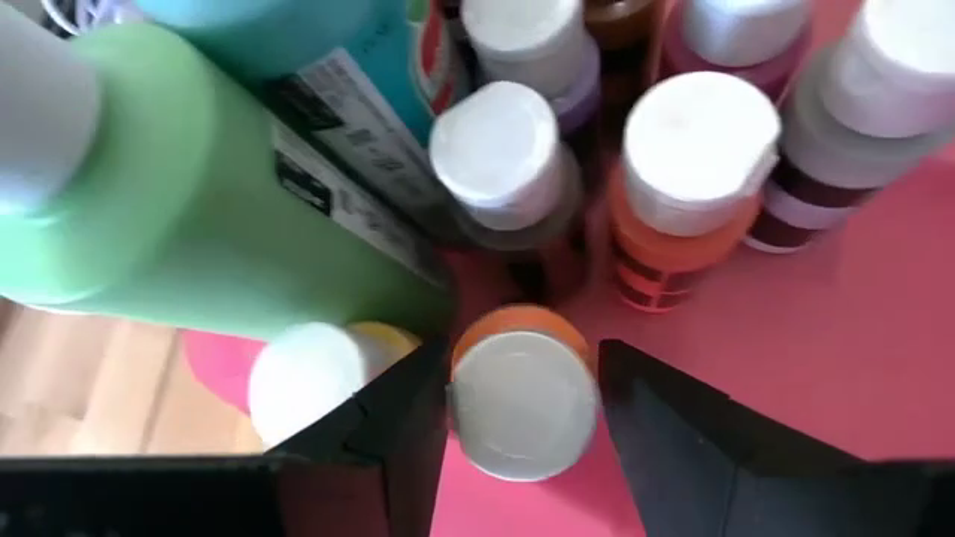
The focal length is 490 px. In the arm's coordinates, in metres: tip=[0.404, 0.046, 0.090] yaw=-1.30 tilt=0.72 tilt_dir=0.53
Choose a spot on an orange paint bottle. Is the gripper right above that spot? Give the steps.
Orange paint bottle: pixel (521, 396)
Spot straight below the gripper: (526, 357)
Error right in the picture ≈ 0.001 m
Error up in the picture ≈ -0.010 m
Picture right, in the arm's axes = (cos(yaw), sin(yaw)) = (cos(-1.30), sin(-1.30)) = (0.267, -0.964)
Picture up, in the arm's axes = (-sin(yaw), cos(yaw)) = (0.964, 0.267)
Move = error right × picture right + error up × picture up = 0.001 × (0.267, -0.964) + (-0.010) × (0.964, 0.267) = (-0.009, -0.004) m
New position = tip + move = (0.404, 0.046) + (-0.009, -0.004) = (0.395, 0.042) m
Distance to move = √((-0.009)² + (-0.004)²) = 0.010 m
Lined up (within 0.02 m)? 0.010 < 0.02, so yes
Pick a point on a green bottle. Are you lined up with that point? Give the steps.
Green bottle: pixel (209, 209)
Spot straight below the gripper: (526, 357)
Error right in the picture ≈ -0.041 m
Error up in the picture ≈ 0.016 m
Picture right, in the arm's axes = (cos(yaw), sin(yaw)) = (cos(-1.30), sin(-1.30)) = (0.267, -0.964)
Picture up, in the arm's axes = (-sin(yaw), cos(yaw)) = (0.964, 0.267)
Move = error right × picture right + error up × picture up = -0.041 × (0.267, -0.964) + 0.016 × (0.964, 0.267) = (0.004, 0.044) m
New position = tip + move = (0.404, 0.046) + (0.004, 0.044) = (0.408, 0.090) m
Distance to move = √(0.004² + 0.044²) = 0.044 m
Lined up (within 0.02 m)? 0.044 ≥ 0.02, so no
